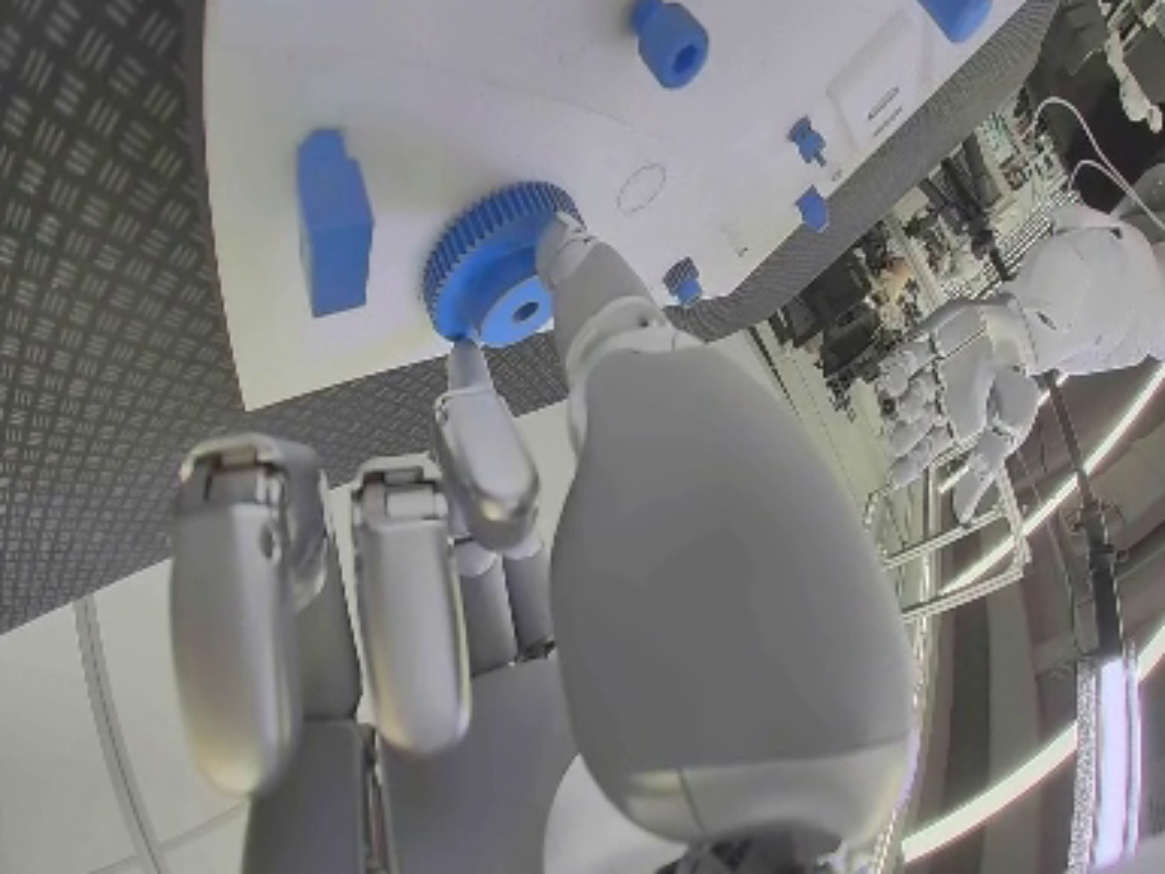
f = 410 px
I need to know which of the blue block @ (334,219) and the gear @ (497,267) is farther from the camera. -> the gear
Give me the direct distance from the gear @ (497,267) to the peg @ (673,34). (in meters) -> 0.078 m
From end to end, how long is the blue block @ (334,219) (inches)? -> 1.3 in
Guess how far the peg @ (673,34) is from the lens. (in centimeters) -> 6.9 cm
